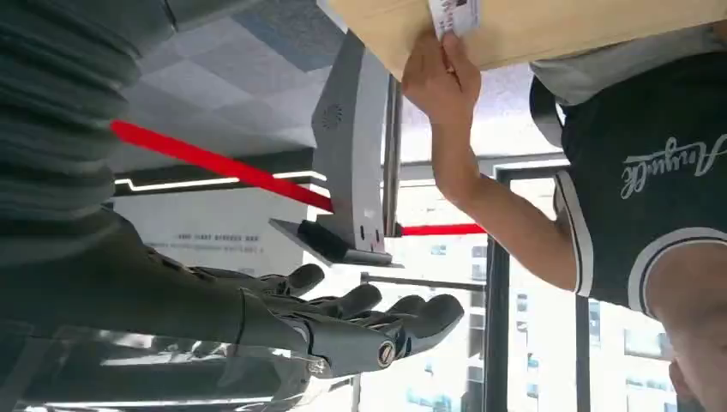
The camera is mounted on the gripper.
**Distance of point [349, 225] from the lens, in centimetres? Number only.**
126.1

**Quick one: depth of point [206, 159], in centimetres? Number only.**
91.5

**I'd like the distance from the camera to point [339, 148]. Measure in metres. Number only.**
1.349

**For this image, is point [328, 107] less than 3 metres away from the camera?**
Yes.

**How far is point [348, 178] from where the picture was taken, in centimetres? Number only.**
130.5

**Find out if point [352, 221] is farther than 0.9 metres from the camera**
Yes.

